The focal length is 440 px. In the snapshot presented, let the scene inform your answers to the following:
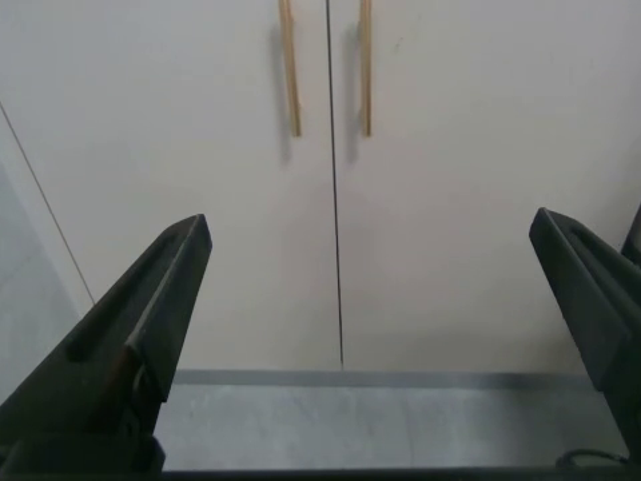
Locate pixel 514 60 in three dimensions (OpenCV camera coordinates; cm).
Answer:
(21.1, -19.5, 46.4)

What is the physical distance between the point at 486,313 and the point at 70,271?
2.138 ft

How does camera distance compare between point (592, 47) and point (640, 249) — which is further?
point (640, 249)

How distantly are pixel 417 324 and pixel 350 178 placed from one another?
0.283 meters

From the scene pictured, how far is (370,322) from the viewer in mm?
707

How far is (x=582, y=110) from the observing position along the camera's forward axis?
48.9cm

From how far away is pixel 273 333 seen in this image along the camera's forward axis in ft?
2.418

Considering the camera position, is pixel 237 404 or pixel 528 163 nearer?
pixel 528 163

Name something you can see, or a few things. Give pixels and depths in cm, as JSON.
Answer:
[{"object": "tiled floor", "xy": [357, 414], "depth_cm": 82.4}]

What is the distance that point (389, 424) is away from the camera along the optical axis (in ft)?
2.649

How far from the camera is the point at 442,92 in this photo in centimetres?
49.0

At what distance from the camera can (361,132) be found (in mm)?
527

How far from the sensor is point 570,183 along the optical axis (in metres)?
0.542

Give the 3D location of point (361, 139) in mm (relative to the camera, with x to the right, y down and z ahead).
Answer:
(50, -122, 531)

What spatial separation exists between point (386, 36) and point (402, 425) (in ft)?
2.175

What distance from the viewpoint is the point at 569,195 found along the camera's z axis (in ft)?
1.810

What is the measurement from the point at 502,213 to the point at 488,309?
17.7 centimetres

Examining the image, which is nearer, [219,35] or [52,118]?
[219,35]
